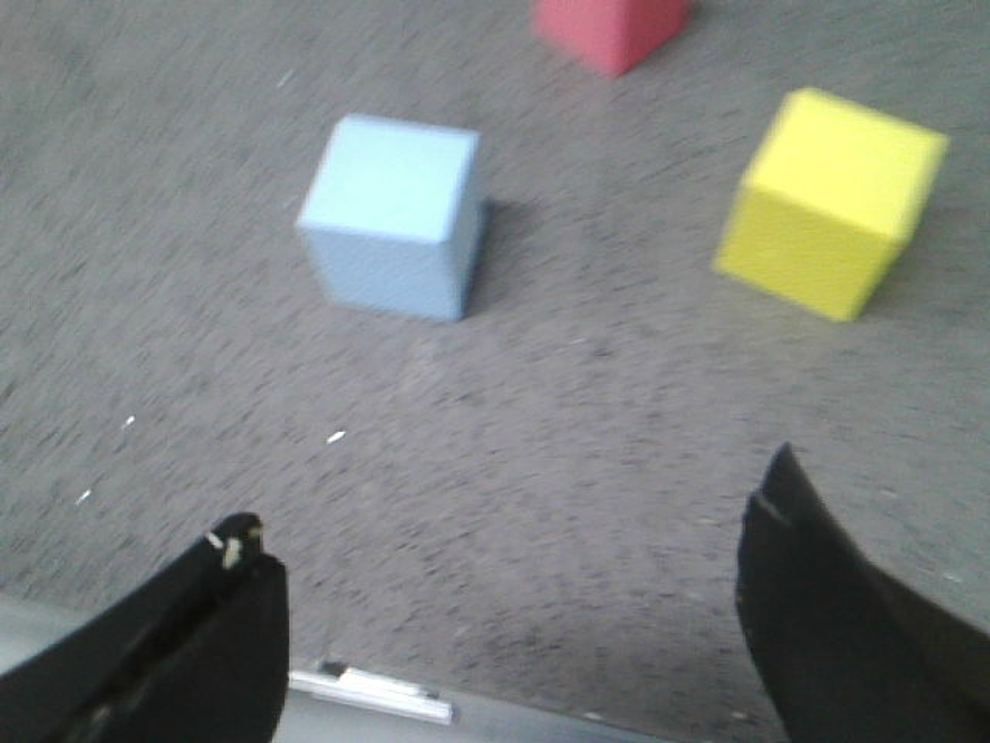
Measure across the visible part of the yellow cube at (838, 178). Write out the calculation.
Real size ≈ 8.3 cm
Endpoints: (791, 299), (866, 108)
Size in pixels = sqrt((866 - 791)^2 + (299 - 108)^2) = 205 px
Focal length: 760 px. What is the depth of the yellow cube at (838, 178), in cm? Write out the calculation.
Depth = focal length * real size / size in pixels = 760 * 8.3 / 205 = 30.8 cm
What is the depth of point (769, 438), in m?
0.31
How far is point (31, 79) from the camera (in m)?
0.43
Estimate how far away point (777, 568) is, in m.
0.10
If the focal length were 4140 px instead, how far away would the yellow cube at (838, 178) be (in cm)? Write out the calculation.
Depth = focal length * real size / size in pixels = 4140 * 8.3 / 205 = 167.6 cm
